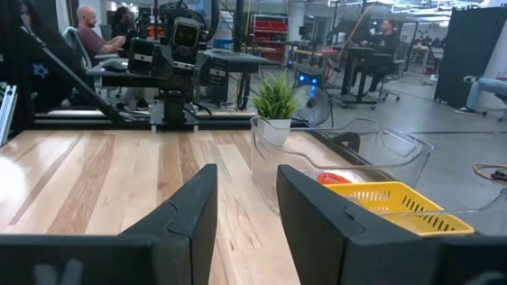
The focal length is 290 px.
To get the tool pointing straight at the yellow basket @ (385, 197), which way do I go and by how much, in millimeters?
224 mm to the right and 187 mm down.

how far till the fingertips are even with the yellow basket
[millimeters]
254 mm.

